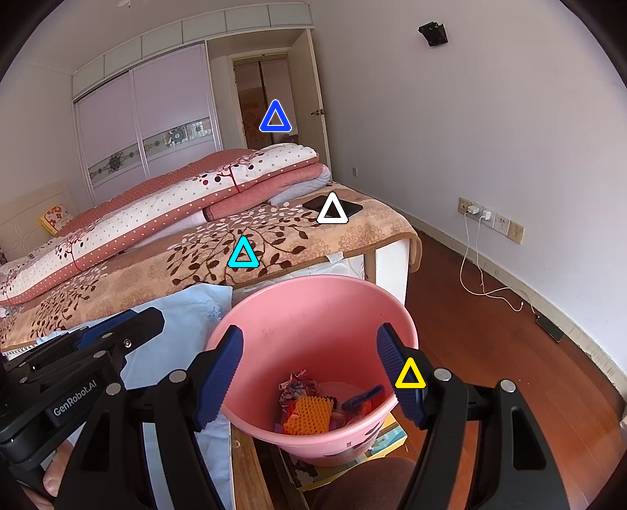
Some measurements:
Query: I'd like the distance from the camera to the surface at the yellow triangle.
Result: It's about 0.079 meters away.
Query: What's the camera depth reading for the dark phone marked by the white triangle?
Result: 0.568 meters, roughly.
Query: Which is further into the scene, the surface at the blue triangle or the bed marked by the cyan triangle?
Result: The surface at the blue triangle, it's more distant.
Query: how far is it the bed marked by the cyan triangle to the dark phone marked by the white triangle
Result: About 0.237 meters, straight-line.
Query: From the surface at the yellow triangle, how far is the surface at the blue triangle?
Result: roughly 3.720 meters
